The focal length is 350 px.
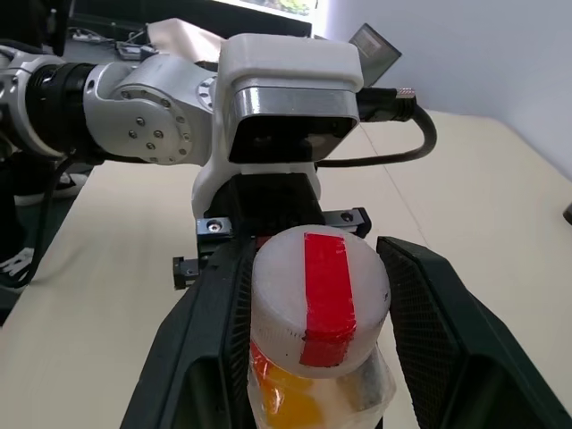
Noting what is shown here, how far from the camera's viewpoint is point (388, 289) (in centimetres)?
8.2

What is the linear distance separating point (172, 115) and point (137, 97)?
0.81 inches

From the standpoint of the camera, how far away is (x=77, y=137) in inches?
8.55

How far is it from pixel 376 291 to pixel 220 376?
42 mm

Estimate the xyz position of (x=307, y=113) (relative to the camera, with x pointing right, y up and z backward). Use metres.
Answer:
(0.006, 0.029, -0.100)

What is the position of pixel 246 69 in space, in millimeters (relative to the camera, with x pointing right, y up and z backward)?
(-11, 40, -97)

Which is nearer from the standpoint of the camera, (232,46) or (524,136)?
(232,46)

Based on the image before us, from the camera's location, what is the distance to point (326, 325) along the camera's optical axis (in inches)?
3.24

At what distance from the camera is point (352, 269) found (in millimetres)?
88

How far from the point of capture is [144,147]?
0.681ft

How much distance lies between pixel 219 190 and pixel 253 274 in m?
0.080

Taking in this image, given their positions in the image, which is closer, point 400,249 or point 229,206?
point 400,249

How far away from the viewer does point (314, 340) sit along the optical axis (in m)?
0.082

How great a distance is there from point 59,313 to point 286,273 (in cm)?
26.3

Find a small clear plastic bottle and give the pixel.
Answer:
[314,357]

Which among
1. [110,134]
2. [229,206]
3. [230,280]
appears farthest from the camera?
[110,134]

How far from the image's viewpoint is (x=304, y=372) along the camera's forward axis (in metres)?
0.092

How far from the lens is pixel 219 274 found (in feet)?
0.239
